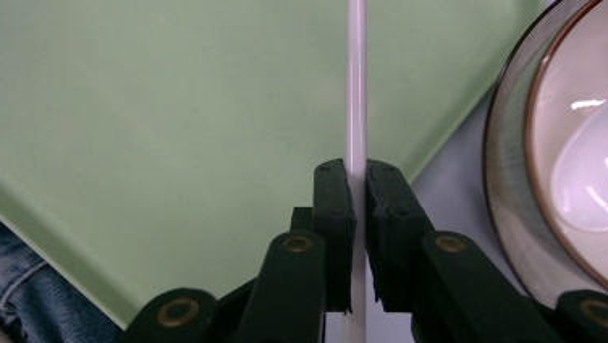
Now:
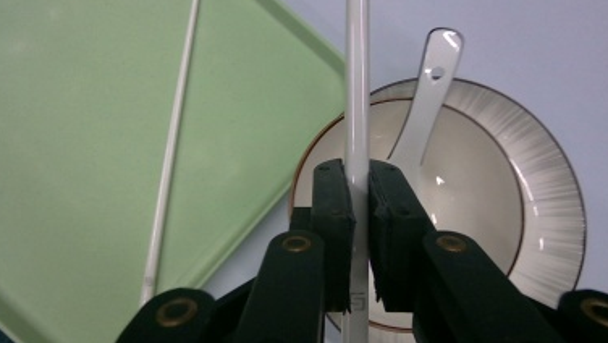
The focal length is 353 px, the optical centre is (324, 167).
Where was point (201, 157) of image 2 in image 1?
[328, 95]
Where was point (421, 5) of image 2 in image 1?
out of view
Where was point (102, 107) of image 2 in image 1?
[199, 39]
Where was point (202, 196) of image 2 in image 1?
[334, 145]
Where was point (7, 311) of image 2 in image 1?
[114, 292]
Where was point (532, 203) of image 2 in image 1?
out of view
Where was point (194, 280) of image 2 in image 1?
hidden
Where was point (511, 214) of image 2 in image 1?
out of view
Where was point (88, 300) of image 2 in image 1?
[203, 279]
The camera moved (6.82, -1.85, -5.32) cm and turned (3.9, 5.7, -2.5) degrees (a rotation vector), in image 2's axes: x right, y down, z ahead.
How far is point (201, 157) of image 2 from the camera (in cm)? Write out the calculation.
In image 1: (328, 95)
Lens distortion: small
Without the rotation = (328, 95) rotated by (-3.9, -5.7, 2.5) degrees = (296, 119)
Disparity in x = 296 − 201 = 95 px
Pixels from centre = 296 − 324 = -28 px
Depth = (focal length × move right − pixels from centre × move ahead) / disparity = (353 × 6.82 − (-28) × (-5.32)) / 95 = (2407.46 − 148.96) / 95 = 2258.5 / 95 = 23.8 cm
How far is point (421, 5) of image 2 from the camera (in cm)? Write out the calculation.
In image 1: out of view, so can't triangulate
Depth ≈ 26.3 cm
